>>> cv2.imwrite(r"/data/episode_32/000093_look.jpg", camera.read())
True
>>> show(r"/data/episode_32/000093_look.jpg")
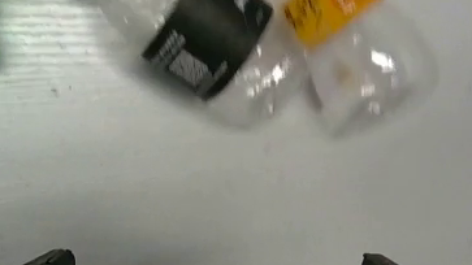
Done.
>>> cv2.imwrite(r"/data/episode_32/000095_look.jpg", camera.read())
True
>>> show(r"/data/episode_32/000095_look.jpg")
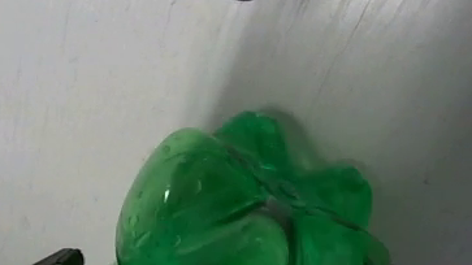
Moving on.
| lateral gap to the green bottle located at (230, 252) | right by 5 mm |
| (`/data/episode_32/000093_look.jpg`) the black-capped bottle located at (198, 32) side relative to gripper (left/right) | left |
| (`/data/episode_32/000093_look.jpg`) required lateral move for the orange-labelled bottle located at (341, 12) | right |
